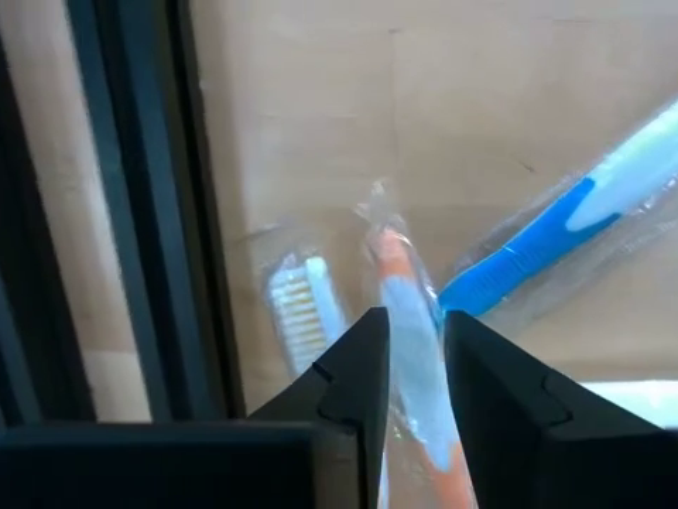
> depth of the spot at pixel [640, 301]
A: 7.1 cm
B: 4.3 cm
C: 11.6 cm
C
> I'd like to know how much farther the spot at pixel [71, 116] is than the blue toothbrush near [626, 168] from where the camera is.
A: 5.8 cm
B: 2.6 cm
B
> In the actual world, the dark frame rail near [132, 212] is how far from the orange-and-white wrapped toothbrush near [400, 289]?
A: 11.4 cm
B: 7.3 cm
B
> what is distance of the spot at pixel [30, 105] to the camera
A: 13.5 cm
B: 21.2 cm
A
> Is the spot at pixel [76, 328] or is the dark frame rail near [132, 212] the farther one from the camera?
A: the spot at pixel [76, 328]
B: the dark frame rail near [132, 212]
A
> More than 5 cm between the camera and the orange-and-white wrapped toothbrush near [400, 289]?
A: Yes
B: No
A
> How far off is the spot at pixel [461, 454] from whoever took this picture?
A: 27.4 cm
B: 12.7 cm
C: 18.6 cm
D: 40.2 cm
B
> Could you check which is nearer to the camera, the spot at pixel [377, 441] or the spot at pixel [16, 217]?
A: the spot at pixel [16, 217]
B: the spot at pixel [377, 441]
B
